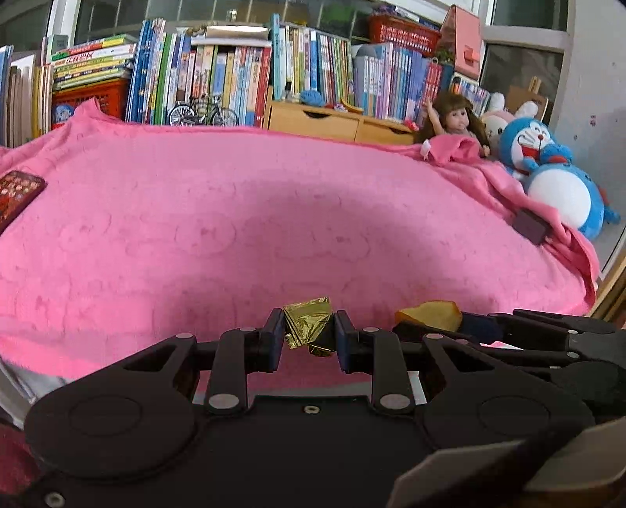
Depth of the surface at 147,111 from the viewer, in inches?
23

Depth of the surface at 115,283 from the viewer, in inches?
7

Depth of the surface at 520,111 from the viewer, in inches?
24

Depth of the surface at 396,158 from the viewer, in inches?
27

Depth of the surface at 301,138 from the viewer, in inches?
27

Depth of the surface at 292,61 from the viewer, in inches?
26

